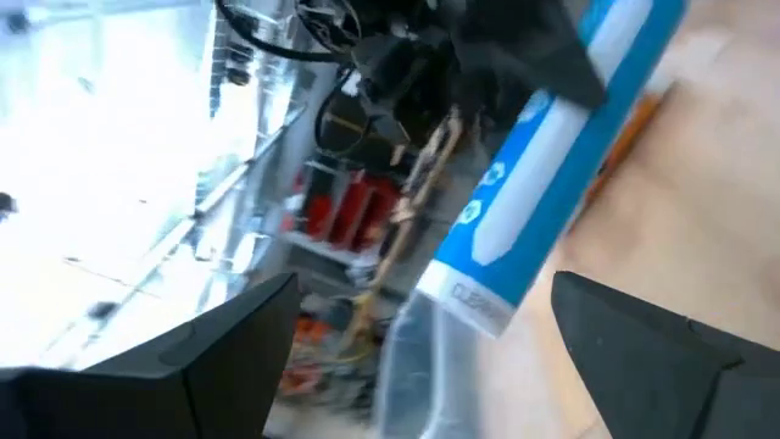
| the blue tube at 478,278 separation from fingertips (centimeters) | 6 |
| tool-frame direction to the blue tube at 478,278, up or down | down |
